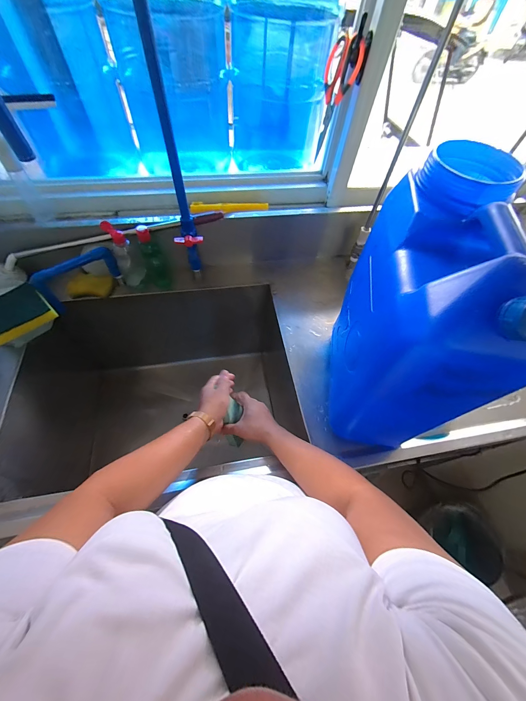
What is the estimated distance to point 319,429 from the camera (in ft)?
1.884

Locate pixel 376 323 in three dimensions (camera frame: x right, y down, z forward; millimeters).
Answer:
(149, -36, 361)

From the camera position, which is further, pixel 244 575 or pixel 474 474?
pixel 474 474

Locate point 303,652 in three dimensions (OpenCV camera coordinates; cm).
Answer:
(2.4, 17.7, 16.1)

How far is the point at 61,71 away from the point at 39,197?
0.480 m

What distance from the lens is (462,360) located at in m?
0.278

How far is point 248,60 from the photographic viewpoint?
2.195ft

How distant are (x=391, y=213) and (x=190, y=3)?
62.6 centimetres

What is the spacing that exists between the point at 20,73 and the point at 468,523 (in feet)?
6.393

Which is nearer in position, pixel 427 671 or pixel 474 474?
pixel 427 671

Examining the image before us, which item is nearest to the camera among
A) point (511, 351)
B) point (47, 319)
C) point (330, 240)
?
point (511, 351)

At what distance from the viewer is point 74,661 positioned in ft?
0.464

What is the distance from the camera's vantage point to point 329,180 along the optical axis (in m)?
0.736

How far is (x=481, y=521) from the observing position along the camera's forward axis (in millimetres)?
1031

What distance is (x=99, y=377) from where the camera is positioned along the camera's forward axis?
107.7cm

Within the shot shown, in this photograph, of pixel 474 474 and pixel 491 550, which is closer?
pixel 491 550

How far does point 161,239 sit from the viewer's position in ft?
2.174

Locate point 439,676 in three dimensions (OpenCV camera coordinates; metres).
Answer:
(0.095, 0.175, 0.148)

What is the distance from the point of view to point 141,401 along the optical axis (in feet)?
3.885

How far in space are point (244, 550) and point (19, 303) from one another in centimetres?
65.1

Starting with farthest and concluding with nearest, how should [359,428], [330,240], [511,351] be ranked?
[330,240] > [359,428] > [511,351]

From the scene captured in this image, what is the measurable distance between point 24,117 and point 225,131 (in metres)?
0.461

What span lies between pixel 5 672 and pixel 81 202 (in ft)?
2.607
